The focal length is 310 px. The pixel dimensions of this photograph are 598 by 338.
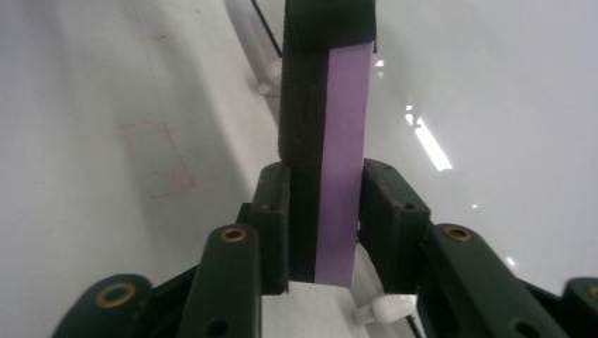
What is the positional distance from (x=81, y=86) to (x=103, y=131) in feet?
0.095

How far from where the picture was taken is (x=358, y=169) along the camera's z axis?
0.094 meters

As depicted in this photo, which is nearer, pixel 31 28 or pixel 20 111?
pixel 20 111

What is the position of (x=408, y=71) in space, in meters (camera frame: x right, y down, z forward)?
(0.074, -0.065, 0.205)

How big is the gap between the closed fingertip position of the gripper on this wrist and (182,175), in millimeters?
86

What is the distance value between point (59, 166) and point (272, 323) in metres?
0.120

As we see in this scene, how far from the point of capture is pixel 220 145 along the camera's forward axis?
187mm

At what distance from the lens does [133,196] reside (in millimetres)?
143

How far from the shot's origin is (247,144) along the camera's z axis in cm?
20.0

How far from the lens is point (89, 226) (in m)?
0.127

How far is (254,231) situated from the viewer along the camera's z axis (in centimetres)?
7.1

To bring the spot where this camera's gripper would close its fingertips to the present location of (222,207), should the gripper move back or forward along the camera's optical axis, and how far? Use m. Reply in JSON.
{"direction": "forward", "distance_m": 0.053}

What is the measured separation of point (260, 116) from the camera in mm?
221

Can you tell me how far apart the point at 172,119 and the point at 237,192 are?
57 millimetres

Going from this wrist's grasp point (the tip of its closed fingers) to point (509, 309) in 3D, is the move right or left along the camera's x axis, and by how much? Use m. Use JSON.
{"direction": "right", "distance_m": 0.024}

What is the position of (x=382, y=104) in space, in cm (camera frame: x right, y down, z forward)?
(5.6, -4.3, 20.5)

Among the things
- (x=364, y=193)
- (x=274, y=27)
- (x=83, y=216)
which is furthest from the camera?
(x=274, y=27)

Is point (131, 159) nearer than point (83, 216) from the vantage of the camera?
No

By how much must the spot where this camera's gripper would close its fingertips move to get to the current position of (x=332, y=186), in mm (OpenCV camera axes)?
(2, -1, -18)

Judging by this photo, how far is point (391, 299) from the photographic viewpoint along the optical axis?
0.159 meters

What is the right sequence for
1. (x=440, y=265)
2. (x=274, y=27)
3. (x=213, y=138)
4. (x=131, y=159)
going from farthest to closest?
(x=274, y=27), (x=213, y=138), (x=131, y=159), (x=440, y=265)

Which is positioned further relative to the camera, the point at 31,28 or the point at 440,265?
the point at 31,28

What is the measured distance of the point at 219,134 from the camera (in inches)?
7.52

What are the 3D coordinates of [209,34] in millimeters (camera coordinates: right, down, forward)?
(-69, -105, 238)

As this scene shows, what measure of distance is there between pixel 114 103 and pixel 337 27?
13.6 cm

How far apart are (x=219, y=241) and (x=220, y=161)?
0.119 meters

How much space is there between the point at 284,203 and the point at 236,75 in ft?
0.584
